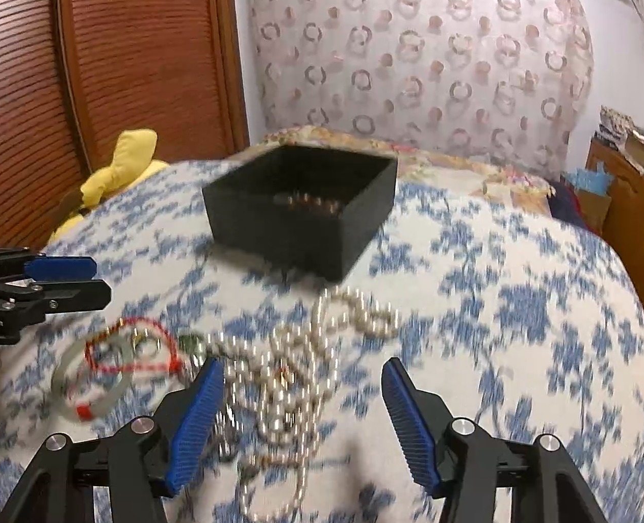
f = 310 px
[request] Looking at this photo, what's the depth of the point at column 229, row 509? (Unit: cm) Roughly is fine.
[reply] 11 centimetres or so.
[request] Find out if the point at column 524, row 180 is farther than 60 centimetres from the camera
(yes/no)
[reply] Yes.
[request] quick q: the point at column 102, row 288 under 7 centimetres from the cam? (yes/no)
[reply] No.
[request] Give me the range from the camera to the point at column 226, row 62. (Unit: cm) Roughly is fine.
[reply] Maybe 115 centimetres.
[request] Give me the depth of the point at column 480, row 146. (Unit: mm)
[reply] I'd estimate 1793 millimetres.
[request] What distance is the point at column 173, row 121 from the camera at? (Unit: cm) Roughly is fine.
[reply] Close to 100 centimetres.
